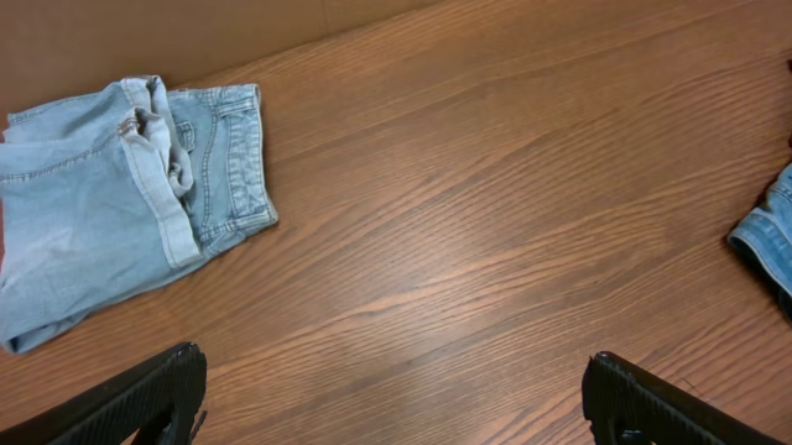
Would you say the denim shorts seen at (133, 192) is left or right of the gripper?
Looks like left.
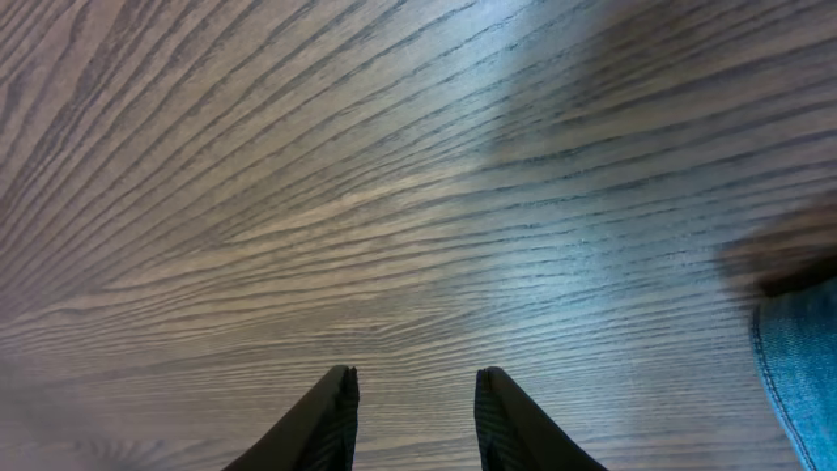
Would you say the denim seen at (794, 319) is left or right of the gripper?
Looks like right.
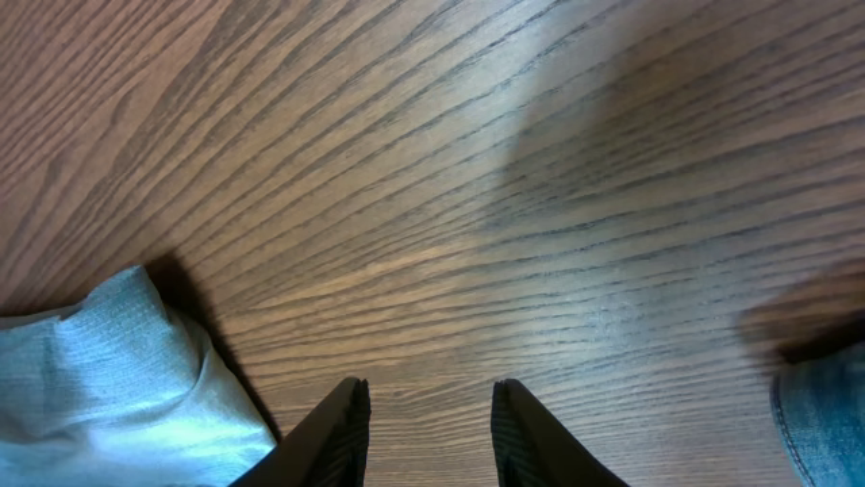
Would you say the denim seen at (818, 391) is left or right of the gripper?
Looks like right.
